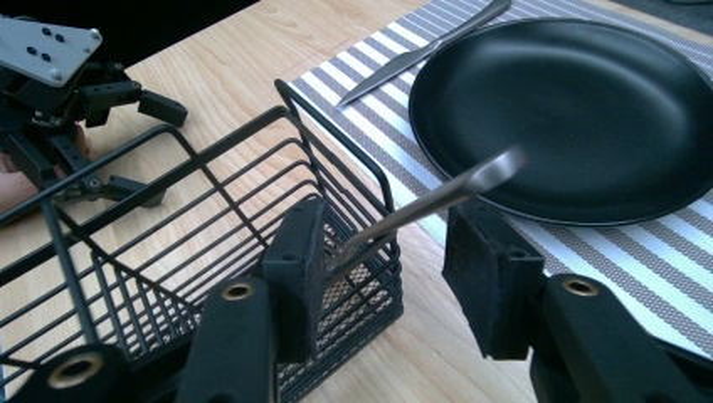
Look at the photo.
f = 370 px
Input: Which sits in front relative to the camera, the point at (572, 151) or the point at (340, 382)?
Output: Pretty sure it's the point at (340, 382).
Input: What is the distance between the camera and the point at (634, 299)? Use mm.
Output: Depth: 212 millimetres.
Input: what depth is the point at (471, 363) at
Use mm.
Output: It's about 206 millimetres away.
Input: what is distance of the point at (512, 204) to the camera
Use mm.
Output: The point at (512, 204) sits about 229 millimetres away.
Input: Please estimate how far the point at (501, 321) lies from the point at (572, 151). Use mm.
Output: Approximately 236 millimetres.
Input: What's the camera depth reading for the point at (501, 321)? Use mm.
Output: It's about 74 millimetres away.
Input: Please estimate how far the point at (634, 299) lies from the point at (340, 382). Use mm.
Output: 178 millimetres or so.
